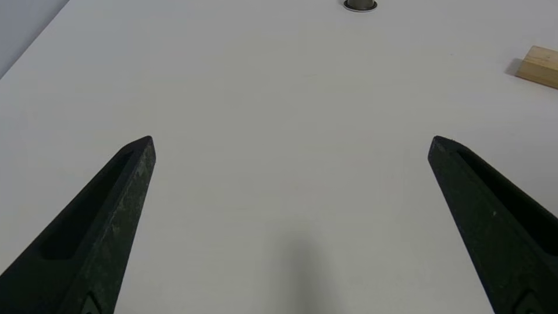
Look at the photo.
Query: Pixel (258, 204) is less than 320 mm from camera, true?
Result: Yes.
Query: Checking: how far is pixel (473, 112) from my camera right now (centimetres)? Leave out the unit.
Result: 27.7
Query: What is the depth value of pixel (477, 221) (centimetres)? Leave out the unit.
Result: 9.8
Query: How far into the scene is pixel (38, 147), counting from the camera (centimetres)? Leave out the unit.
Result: 26.4
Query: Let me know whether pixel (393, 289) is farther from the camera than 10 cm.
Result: Yes.
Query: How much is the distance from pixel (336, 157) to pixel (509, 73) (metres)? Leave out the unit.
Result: 0.175
